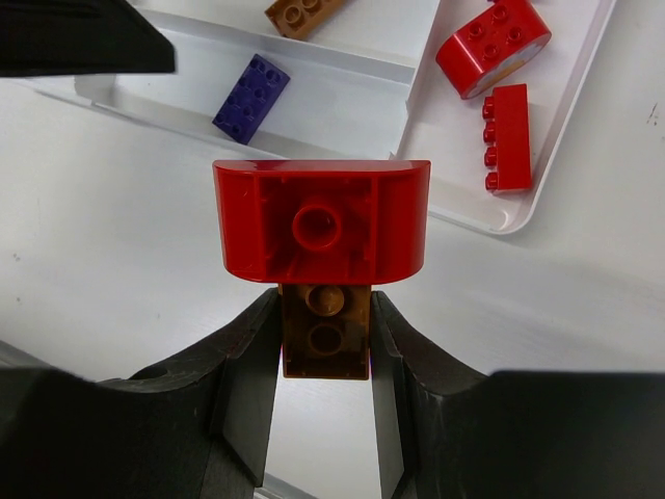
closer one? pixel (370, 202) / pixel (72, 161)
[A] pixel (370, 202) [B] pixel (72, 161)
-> [A]
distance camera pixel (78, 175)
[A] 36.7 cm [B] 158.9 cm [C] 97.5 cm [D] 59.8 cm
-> [A]
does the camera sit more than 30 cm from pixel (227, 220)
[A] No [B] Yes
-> [A]
